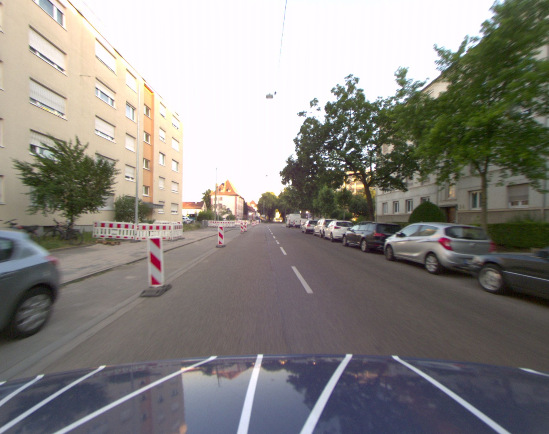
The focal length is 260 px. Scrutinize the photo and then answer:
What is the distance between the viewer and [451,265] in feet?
23.4

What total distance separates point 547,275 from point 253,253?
9.81 meters

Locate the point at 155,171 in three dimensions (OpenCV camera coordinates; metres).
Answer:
(-12.88, -4.90, 27.68)

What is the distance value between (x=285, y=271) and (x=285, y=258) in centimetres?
263

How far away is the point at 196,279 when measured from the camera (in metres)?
7.23

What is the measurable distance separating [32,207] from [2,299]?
581 inches

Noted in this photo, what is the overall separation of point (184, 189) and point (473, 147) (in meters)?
32.4

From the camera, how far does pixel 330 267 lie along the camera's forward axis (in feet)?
29.2

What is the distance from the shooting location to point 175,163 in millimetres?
33915

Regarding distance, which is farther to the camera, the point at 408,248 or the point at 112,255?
the point at 112,255

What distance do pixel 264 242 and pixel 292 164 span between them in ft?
26.1

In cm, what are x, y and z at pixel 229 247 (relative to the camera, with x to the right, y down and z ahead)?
(-273, 181, 1562)

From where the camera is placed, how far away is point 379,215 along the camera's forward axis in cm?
4110

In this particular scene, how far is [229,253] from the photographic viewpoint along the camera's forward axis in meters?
12.5

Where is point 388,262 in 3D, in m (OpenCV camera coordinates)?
(4.18, 1.70, 9.94)

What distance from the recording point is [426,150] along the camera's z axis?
12.5m

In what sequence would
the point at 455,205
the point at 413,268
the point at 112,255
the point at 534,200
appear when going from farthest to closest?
the point at 455,205 → the point at 534,200 → the point at 112,255 → the point at 413,268

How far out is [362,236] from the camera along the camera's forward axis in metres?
12.5

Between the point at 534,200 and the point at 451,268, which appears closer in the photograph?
the point at 451,268

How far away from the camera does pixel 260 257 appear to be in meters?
11.4

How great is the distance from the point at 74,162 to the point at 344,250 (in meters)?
14.1

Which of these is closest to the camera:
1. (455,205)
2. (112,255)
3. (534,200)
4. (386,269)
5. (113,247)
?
(386,269)

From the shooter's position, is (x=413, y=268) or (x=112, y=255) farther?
(x=112, y=255)
